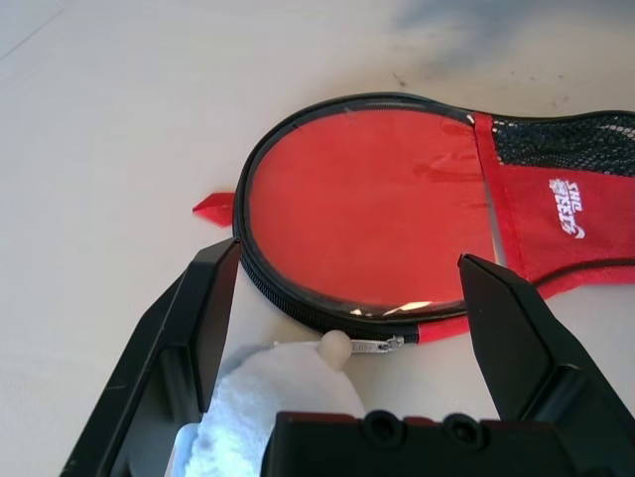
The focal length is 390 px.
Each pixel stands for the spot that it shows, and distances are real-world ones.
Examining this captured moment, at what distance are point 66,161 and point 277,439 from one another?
1.001ft

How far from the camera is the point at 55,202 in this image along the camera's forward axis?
0.889ft

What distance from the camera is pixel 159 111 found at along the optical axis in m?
0.31

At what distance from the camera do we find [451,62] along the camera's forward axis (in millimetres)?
325

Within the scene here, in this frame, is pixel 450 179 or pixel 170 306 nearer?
pixel 170 306

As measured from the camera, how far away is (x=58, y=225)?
0.854ft

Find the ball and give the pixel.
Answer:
(269,411)

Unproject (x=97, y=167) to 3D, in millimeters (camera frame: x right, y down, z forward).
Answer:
(-158, -53, 283)

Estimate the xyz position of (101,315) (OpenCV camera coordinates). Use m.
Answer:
(-0.123, 0.043, 0.223)

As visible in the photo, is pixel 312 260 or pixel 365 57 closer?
pixel 312 260

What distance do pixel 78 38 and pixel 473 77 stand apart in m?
0.36

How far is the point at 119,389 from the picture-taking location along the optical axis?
0.07 metres

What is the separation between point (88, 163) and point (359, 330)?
232 mm

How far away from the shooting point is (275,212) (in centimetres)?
24.2

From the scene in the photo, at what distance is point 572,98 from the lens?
0.987 feet

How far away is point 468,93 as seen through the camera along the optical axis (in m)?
0.30

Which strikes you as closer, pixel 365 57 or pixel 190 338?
pixel 190 338

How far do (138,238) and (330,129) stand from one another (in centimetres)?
14.5
